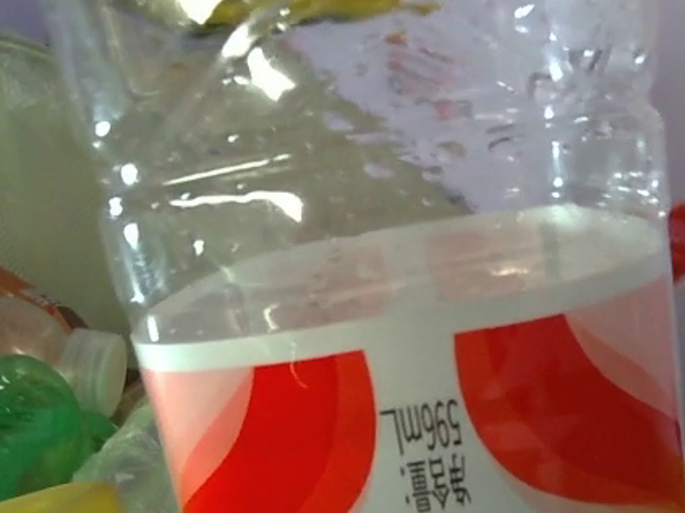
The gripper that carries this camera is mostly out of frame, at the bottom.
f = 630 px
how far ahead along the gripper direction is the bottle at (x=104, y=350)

7.0 in

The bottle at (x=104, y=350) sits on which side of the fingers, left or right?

left

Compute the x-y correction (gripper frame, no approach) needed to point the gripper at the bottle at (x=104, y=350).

left 5.6 in / down 3.5 in

